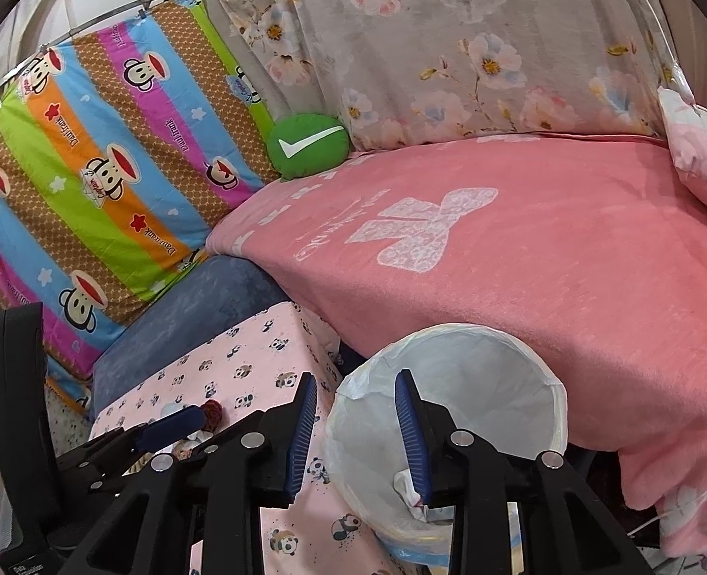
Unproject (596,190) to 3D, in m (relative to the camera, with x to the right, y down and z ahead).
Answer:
(0.418, -0.178, 0.384)

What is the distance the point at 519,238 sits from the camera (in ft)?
1.256

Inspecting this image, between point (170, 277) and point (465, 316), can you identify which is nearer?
point (465, 316)

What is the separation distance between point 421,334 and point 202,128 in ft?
3.698

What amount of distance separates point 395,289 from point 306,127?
1.034m

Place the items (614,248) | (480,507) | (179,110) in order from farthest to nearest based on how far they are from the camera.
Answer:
(179,110) → (614,248) → (480,507)

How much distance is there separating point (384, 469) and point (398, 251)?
1.052 feet

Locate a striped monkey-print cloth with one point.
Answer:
(97,175)

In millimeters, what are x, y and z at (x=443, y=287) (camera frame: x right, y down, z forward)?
(113, -1, 372)

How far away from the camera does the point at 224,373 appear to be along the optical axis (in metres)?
0.473

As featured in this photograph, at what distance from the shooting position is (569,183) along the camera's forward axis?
43.3cm

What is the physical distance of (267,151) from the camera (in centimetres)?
120.7

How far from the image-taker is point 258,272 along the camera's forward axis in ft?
2.845

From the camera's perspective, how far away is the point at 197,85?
0.892 meters

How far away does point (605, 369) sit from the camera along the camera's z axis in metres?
0.214

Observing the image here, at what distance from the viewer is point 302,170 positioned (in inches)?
47.14

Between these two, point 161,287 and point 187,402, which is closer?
point 187,402

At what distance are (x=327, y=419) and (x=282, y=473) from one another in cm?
25.8
